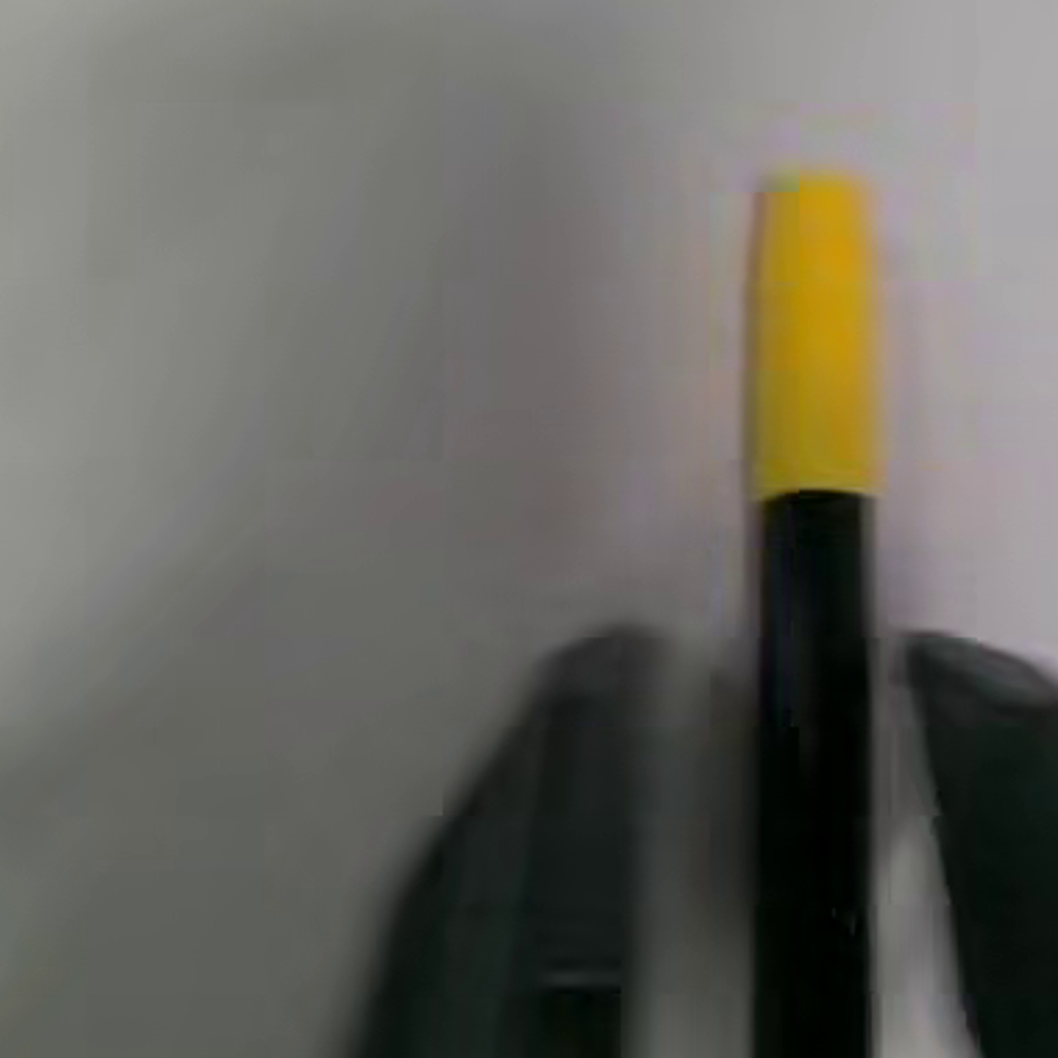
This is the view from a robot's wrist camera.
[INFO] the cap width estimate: 1.3 cm.
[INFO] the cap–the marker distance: 4.7 cm.
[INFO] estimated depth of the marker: 9.0 cm.
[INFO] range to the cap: 10.5 cm.
